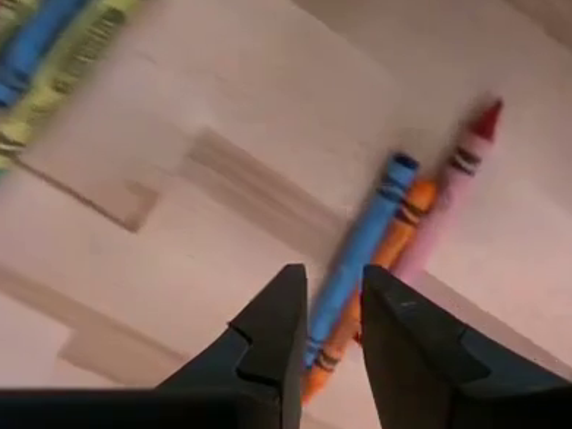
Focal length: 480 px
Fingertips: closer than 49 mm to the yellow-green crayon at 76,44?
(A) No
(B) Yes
A
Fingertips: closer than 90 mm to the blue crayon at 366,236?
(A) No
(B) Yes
B
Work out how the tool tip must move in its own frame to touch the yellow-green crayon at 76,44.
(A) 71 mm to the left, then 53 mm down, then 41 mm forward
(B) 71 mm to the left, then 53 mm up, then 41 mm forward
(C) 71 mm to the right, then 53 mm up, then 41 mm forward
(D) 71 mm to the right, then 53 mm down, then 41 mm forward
B
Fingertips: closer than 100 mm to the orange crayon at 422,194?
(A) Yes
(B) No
A
